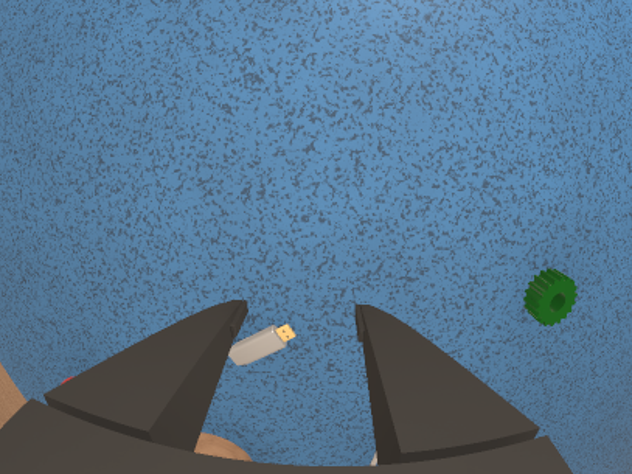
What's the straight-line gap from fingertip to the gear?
Around 4.8 inches, I'd say.

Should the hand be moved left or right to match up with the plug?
Confirmed: left.

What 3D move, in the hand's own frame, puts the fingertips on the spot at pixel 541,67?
The move is 4.8 inches to the right, 4.5 inches up and 0.7 inches forward.

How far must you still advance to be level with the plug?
About 0.4 inches along the axis.

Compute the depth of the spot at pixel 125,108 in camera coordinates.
Somewhere near 5.6 inches.

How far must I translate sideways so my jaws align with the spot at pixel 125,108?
Roughly 3.6 inches to the left.

